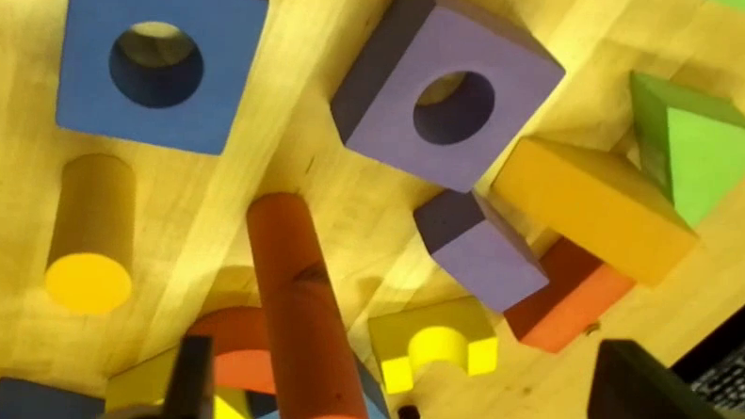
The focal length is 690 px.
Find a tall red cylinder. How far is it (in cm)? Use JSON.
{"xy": [321, 404], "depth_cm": 27.5}
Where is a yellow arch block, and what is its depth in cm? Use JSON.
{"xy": [443, 330], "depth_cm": 45.1}
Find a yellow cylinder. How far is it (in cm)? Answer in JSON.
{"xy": [87, 277], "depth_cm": 30.4}
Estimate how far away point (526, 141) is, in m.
0.369
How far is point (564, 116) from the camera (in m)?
0.369
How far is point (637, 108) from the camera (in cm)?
36.6
